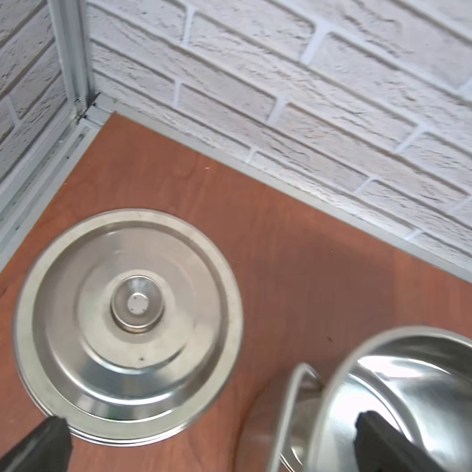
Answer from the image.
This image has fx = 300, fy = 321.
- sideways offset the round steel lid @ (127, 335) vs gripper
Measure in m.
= 0.099 left
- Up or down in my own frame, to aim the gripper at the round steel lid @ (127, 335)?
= down
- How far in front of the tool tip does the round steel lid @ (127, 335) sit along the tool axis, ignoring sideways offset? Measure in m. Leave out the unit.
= 0.200
